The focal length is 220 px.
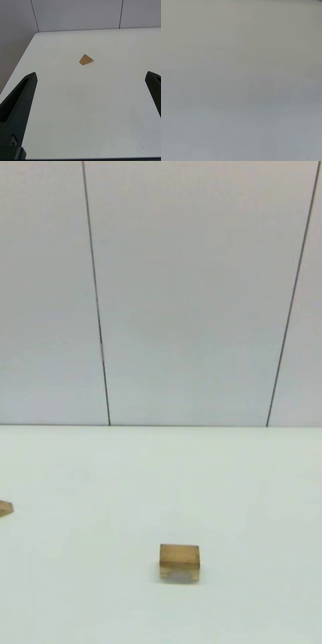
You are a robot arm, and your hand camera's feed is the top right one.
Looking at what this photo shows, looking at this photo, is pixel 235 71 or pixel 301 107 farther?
pixel 235 71

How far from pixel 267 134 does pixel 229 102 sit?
7.8cm

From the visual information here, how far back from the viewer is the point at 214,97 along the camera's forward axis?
1.179ft

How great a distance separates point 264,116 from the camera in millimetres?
342

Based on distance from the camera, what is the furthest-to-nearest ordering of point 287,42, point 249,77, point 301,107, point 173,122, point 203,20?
point 203,20, point 287,42, point 249,77, point 301,107, point 173,122

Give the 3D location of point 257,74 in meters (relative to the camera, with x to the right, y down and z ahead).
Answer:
(0.029, -0.012, 0.410)

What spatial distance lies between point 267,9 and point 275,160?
44.9 cm

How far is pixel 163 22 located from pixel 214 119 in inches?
12.70

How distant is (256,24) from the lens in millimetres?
549

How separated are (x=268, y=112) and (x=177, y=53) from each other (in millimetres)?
222

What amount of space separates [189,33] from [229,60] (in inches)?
5.23

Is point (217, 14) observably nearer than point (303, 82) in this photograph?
No

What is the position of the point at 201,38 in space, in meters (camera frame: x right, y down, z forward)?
(-0.091, -0.094, 0.484)

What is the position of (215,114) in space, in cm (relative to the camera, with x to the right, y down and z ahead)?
(-4.0, 5.1, 33.4)

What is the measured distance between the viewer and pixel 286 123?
33.6 centimetres

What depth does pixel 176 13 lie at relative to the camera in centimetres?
56.2

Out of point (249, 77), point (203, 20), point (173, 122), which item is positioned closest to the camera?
point (173, 122)

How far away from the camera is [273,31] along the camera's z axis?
1.748 ft

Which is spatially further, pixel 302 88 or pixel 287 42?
pixel 287 42

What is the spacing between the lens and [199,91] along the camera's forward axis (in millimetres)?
365

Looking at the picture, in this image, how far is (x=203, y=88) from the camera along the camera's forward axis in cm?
37.3

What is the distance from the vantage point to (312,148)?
0.309 meters

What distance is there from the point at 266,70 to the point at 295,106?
9.4 cm
